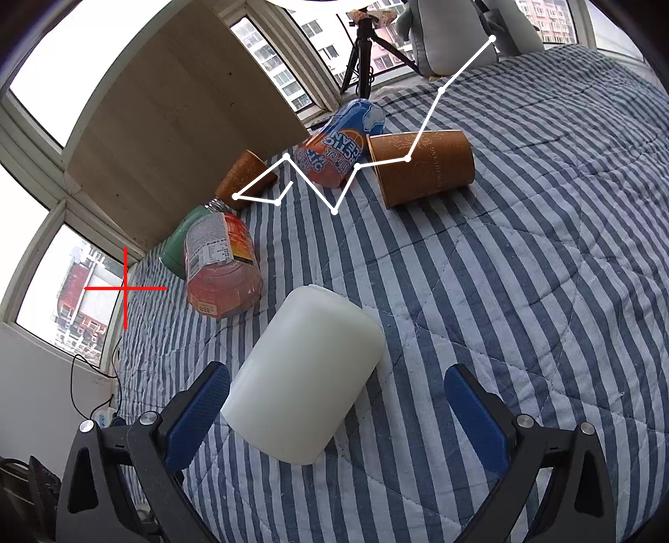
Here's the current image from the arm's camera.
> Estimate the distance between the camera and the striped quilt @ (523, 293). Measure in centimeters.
14.5 cm
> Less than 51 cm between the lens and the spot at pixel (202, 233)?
Yep
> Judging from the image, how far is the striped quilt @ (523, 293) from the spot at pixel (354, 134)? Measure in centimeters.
24.5 cm
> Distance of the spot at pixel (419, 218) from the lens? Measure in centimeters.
21.8 cm
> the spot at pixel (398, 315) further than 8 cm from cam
Yep
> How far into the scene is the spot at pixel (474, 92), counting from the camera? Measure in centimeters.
27.0 cm
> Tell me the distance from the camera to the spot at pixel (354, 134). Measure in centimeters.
26.3 cm
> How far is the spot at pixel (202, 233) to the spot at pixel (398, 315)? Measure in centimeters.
21.2 cm
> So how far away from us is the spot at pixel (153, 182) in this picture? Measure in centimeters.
45.4 cm
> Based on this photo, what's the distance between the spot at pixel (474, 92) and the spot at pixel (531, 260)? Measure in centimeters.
31.9 cm
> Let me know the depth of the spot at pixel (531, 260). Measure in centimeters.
15.0 cm
